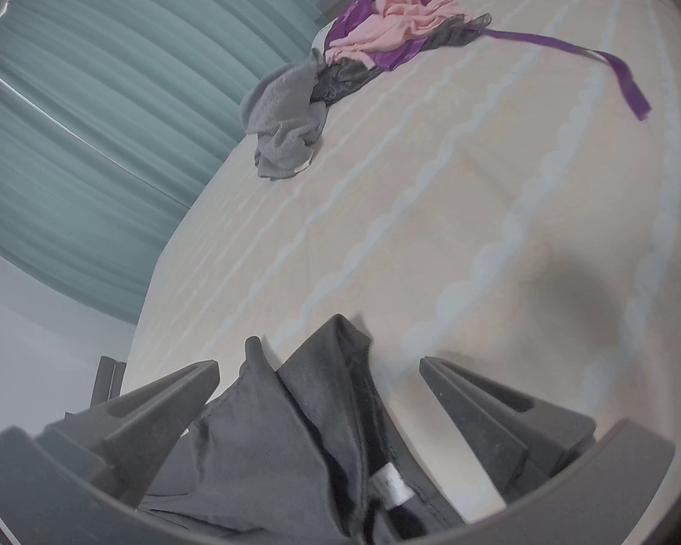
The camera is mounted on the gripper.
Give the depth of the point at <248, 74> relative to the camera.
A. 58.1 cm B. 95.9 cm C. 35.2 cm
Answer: B.
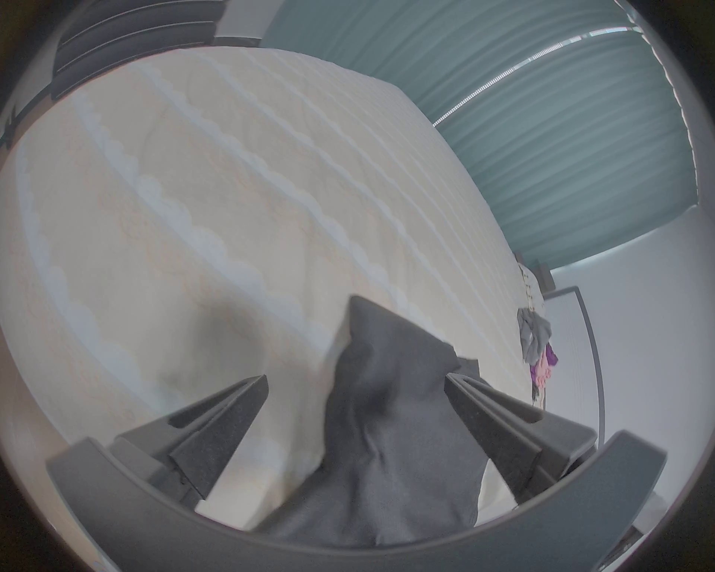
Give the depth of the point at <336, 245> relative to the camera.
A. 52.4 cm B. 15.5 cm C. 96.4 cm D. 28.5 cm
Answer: B.
